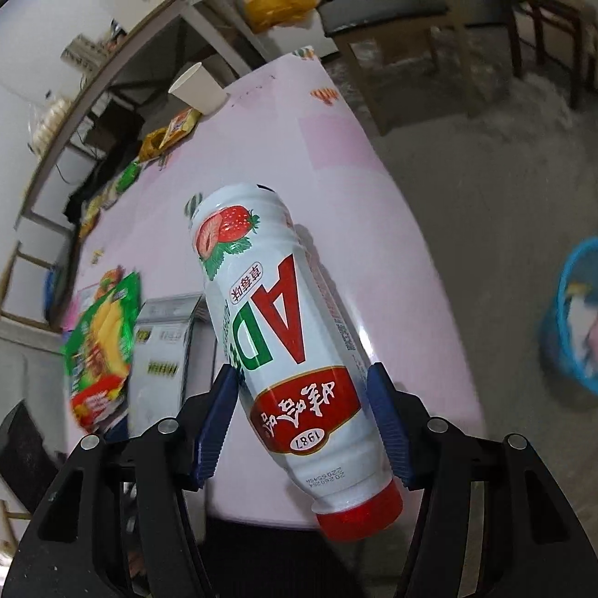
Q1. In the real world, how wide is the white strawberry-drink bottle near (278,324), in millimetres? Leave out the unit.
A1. 51

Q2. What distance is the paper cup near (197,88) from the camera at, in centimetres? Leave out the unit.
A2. 32

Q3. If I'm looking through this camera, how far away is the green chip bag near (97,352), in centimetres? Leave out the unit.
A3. 26

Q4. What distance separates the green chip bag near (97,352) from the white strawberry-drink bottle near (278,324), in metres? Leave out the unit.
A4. 0.27

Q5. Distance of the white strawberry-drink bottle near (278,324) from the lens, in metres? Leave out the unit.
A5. 0.11

